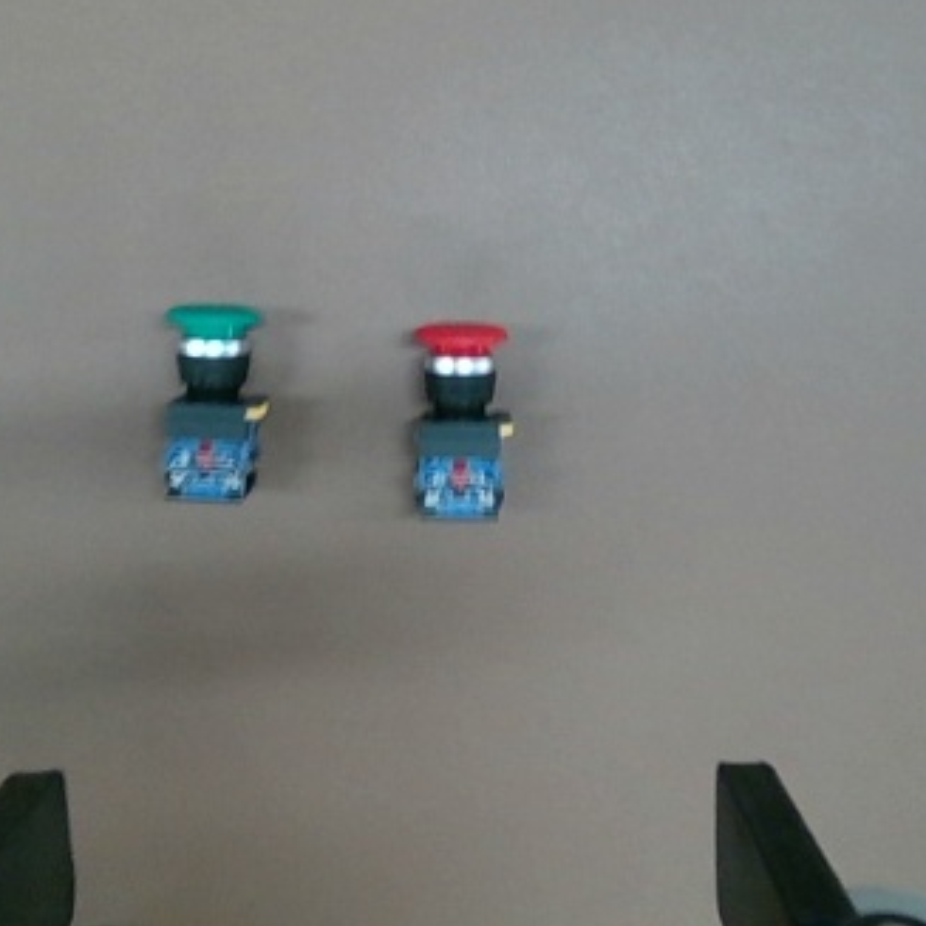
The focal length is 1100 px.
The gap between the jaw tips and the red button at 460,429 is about 28.1cm.
